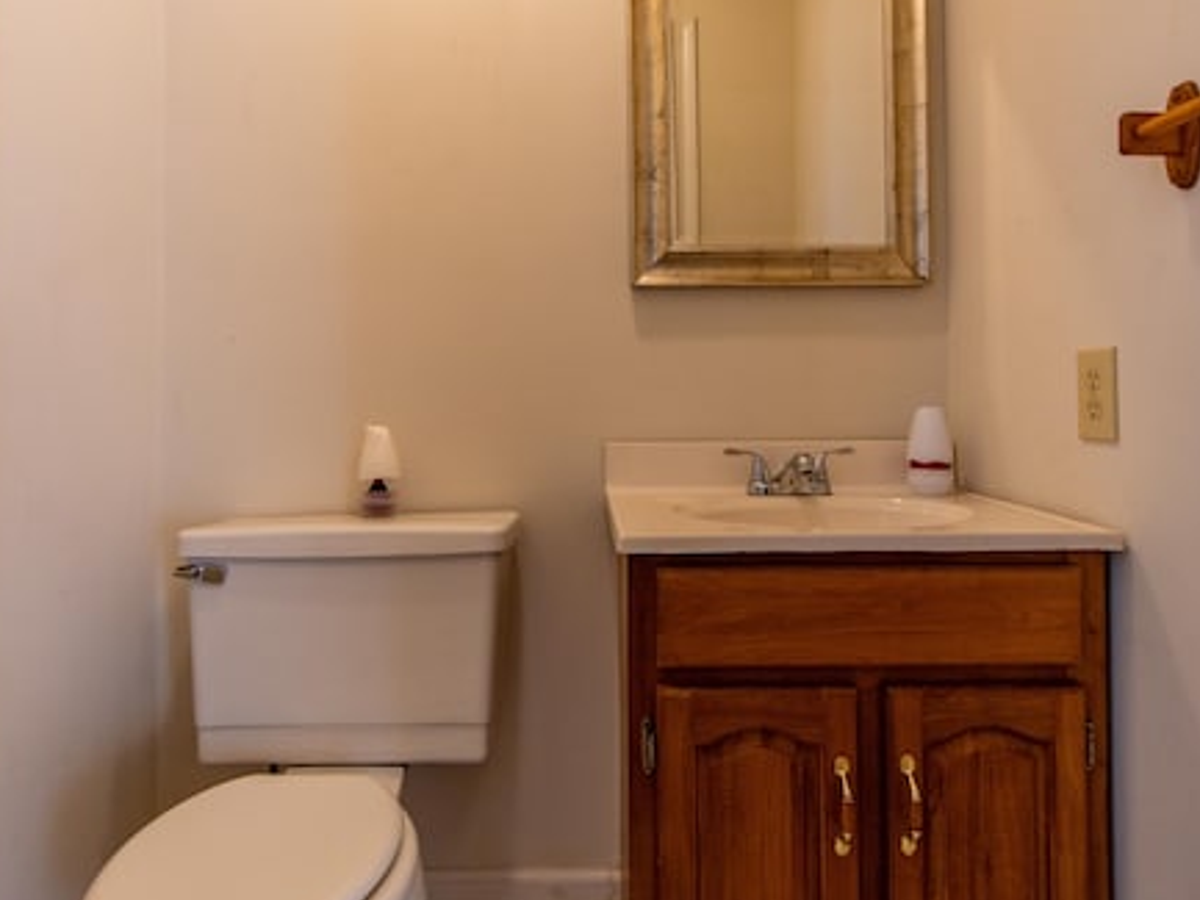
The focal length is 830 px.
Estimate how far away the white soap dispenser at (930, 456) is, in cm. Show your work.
Edge pixels: (928, 405), (931, 495)
Physical size ~ 15.5 cm
Size in pixels = sqrt((931 - 928)**2 + (495 - 405)**2) = 90 px
Depth = focal length * physical size / size in pixels = 830 * 15.5 / 90 = 142.9 cm
